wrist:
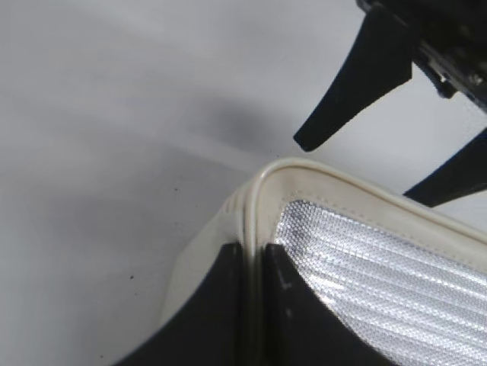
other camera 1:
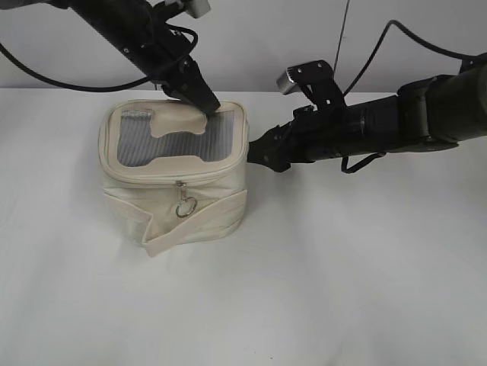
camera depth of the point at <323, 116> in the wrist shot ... 202 millimetres
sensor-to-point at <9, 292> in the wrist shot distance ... 219 millimetres
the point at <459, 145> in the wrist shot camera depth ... 333 millimetres
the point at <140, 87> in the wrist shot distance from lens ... 277 millimetres
